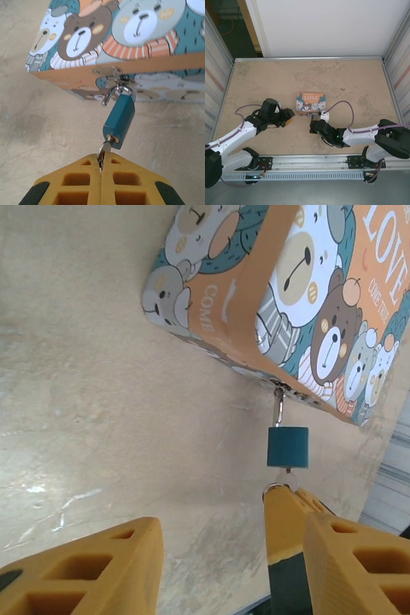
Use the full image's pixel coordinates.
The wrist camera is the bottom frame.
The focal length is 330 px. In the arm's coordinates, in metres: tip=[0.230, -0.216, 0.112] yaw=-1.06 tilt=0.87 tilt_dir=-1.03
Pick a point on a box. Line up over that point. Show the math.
Box: pixel (299, 282)
Going straight down, the gripper lands at: (64, 423)
Gap right in the picture ~ 0.066 m
Gap up in the picture ~ 0.061 m
Picture right, in the arm's axes = (cos(yaw), sin(yaw)) = (cos(-1.06), sin(-1.06)) = (0.489, -0.872)
Picture up, in the arm's axes = (-sin(yaw), cos(yaw)) = (0.872, 0.489)
Move = gap right * picture right + gap up * picture up = 0.066 * (0.489, -0.872) + 0.061 * (0.872, 0.489) = (0.085, -0.028) m
Target = tip + move = (0.230, -0.216) + (0.085, -0.028) = (0.315, -0.244) m
Length of the move = sqrt(0.085**2 + (-0.028)**2) = 0.089 m
Already lined up (within 0.02 m)? 0.089 >= 0.02, so no
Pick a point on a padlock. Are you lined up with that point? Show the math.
Padlock: pixel (286, 447)
Going straight down, the gripper lands at: (64, 423)
Gap right in the picture ~ 0.097 m
Gap up in the picture ~ -0.033 m
Picture right, in the arm's axes = (cos(yaw), sin(yaw)) = (cos(-1.06), sin(-1.06)) = (0.489, -0.872)
Picture up, in the arm's axes = (-sin(yaw), cos(yaw)) = (0.872, 0.489)
Move = gap right * picture right + gap up * picture up = 0.097 * (0.489, -0.872) + (-0.033) * (0.872, 0.489) = (0.019, -0.101) m
Target = tip + move = (0.230, -0.216) + (0.019, -0.101) = (0.249, -0.317) m
Length of the move = sqrt(0.019**2 + (-0.101)**2) = 0.103 m
Lined up (within 0.02 m)? 0.103 >= 0.02, so no
